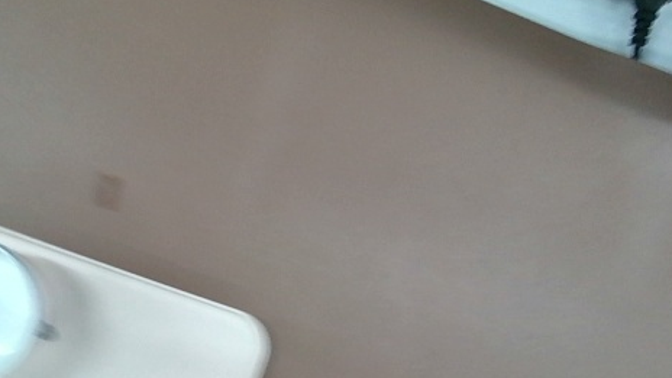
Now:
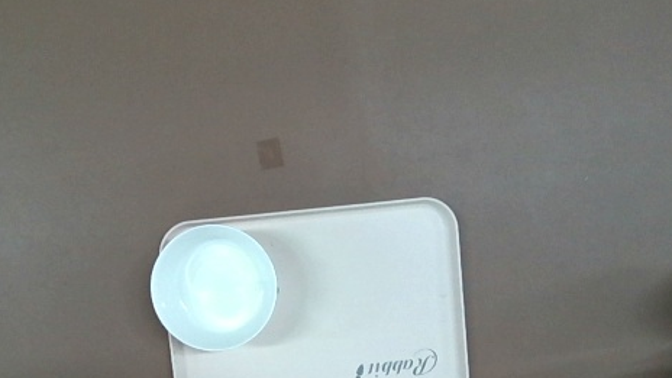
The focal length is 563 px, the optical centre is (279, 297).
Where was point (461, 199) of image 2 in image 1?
[284, 329]
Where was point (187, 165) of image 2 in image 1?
[14, 162]
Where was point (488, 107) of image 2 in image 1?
[353, 250]
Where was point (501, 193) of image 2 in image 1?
[328, 342]
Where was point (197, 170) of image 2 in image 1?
[23, 171]
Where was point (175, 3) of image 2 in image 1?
out of view
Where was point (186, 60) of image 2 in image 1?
[63, 51]
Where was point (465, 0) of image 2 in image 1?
[378, 132]
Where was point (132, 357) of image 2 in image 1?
out of view
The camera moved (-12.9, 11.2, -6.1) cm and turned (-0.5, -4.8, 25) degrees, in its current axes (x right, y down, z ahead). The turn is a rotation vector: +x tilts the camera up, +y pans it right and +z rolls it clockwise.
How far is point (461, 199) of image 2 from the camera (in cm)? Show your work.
In image 1: (284, 329)
Lens distortion: small
With the camera's turn undone = (284, 329) rotated by (0.5, 4.8, -25) degrees = (342, 309)
Shift in x = 342 - 461 = -119 px
Pixels from centre = 342 - 279 = 63 px
Depth = (focal length * move right - pixels from centre * move ahead) / shift = (563 * (-12.9) - 63 * (-6.1)) / (-119) = (-7262.7 - (-384.3)) / (-119) = -6878.4 / (-119) = 57.8 cm
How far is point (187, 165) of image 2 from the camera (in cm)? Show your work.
In image 1: (14, 162)
Lens distortion: small
With the camera's turn undone = (14, 162) rotated by (0.5, 4.8, -25) degrees = (36, 272)
Shift in x = 36 - 187 = -151 px
Pixels from centre = 36 - 279 = -243 px
Depth = (focal length * move right - pixels from centre * move ahead) / shift = (563 * (-12.9) - (-243) * (-6.1)) / (-151) = (-7262.7 - 1482.3) / (-151) = -8745 / (-151) = 57.9 cm
